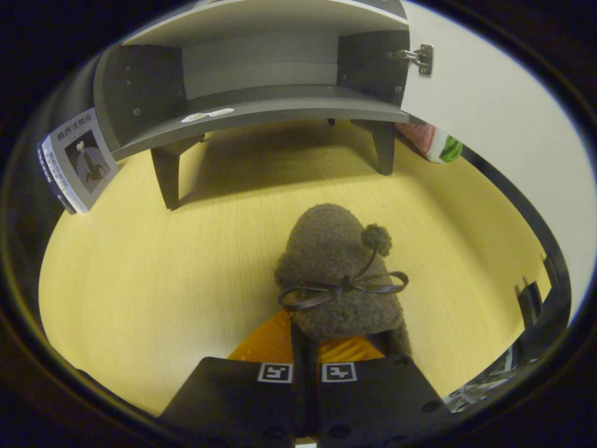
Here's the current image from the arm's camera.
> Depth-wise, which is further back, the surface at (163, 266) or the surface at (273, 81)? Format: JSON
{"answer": "surface at (273, 81)"}
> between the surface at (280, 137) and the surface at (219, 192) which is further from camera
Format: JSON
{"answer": "surface at (280, 137)"}
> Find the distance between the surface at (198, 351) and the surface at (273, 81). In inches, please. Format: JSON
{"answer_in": 21.7}
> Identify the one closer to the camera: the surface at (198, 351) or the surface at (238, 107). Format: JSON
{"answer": "surface at (198, 351)"}
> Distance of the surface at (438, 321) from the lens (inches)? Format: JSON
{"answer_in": 6.0}
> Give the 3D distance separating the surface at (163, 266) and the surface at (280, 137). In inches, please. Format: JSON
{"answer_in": 13.1}
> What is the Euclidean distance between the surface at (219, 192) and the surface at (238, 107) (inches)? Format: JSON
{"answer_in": 5.2}
